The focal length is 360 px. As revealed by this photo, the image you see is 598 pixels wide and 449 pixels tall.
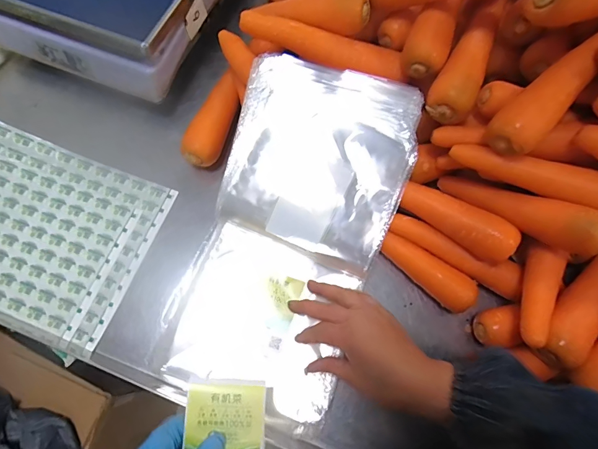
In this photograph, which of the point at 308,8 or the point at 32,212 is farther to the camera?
the point at 32,212

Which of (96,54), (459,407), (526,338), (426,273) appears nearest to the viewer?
(459,407)

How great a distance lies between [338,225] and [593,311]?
0.850 ft

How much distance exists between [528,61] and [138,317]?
1.712ft

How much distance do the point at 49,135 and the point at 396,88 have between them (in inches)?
18.40

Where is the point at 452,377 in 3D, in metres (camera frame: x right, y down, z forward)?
(0.134, 0.134, 0.316)

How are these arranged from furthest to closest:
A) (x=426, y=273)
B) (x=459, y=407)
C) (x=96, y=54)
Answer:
(x=96, y=54)
(x=426, y=273)
(x=459, y=407)

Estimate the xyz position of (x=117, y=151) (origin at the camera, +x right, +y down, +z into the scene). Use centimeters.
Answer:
(-25.0, -10.0, 49.2)

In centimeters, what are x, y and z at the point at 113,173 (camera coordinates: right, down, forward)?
(-24.6, -6.7, 47.4)

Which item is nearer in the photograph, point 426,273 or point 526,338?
point 526,338

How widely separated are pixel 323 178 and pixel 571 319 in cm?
27.9

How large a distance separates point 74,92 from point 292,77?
14.13 inches

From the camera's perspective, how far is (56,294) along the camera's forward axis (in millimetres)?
418

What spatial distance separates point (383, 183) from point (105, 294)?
0.347m

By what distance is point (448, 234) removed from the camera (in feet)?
1.304

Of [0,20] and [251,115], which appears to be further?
[0,20]

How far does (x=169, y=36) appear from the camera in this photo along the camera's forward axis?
450 millimetres

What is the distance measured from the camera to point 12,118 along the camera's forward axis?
1.678 ft

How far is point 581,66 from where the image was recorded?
1.099 ft

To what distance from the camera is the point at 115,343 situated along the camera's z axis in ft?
1.326

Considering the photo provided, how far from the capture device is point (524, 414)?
0.278 m

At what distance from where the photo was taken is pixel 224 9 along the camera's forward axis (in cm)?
56.9

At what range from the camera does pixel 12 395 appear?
589mm
